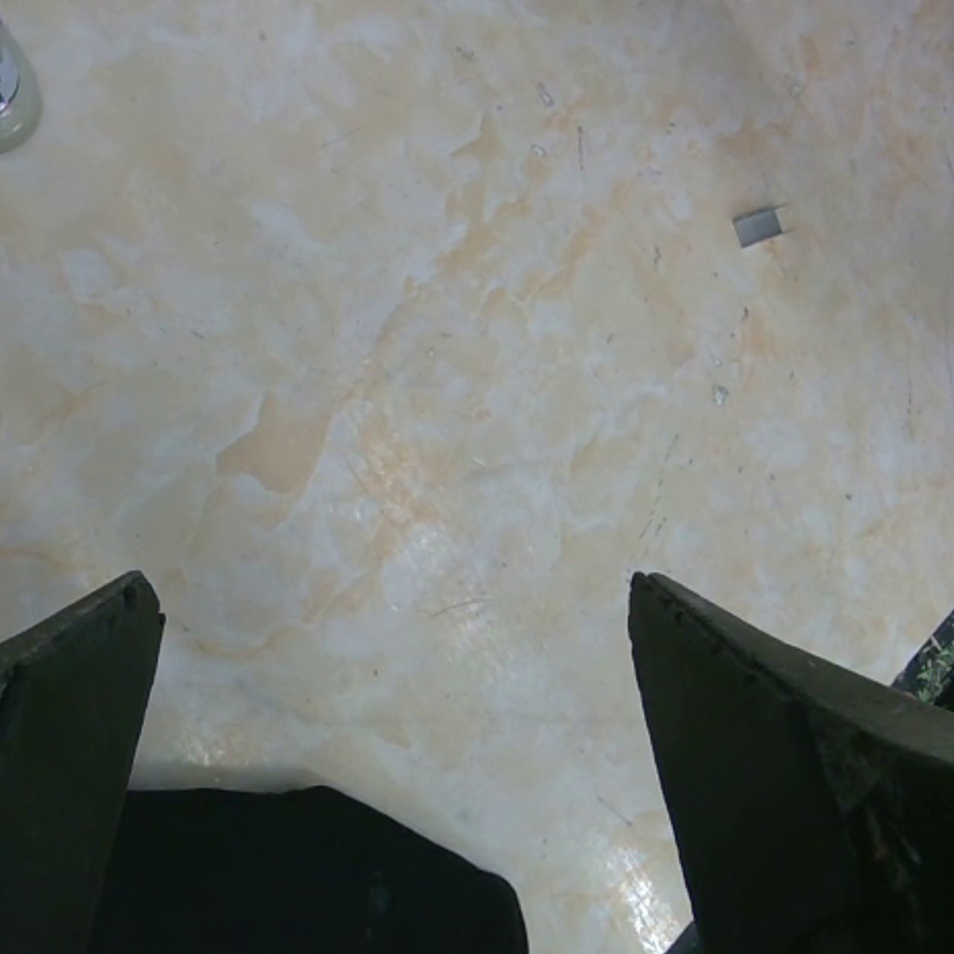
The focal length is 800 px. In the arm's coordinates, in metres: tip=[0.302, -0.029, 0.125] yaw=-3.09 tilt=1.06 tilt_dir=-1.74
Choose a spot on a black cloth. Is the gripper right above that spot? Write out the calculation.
Black cloth: pixel (300, 887)
Where the gripper would land: (270, 604)
Error right in the picture ≈ 0.008 m
Error up in the picture ≈ -0.084 m
Picture right, in the arm's axes = (cos(yaw), sin(yaw)) = (cos(-3.09), sin(-3.09)) = (-0.999, -0.052)
Picture up, in the arm's axes = (-sin(yaw), cos(yaw)) = (0.052, -0.999)
Move = error right · picture right + error up · picture up = 0.008 · (-0.999, -0.052) + (-0.084) · (0.052, -0.999) = (-0.012, 0.084) m
New position = tip + move = (0.302, -0.029) + (-0.012, 0.084) = (0.290, 0.055) m
Distance to move = √((-0.012)² + 0.084²) = 0.085 m
Lined up (within 0.02 m)? 0.085 ≥ 0.02, so no
